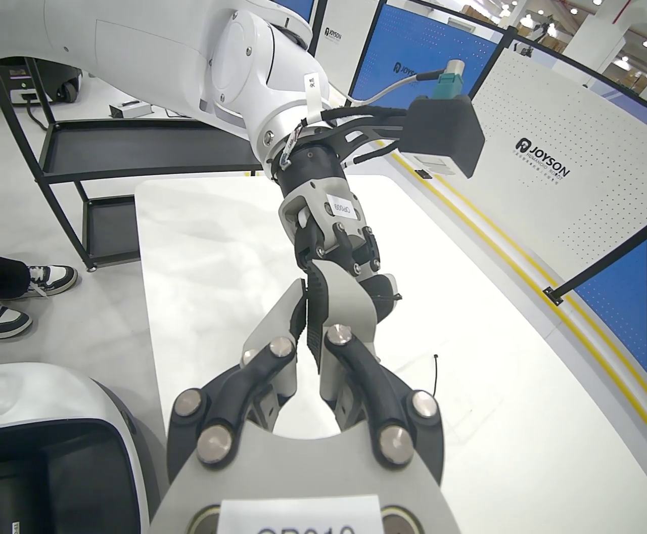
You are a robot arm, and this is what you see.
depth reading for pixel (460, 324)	39.9 cm.
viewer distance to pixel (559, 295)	139.1 cm.
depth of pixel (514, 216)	152.3 cm.
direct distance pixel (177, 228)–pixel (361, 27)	268.4 cm.
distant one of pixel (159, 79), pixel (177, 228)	Pixel (177, 228).
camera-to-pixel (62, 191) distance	95.5 cm.
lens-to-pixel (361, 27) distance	201.3 cm.
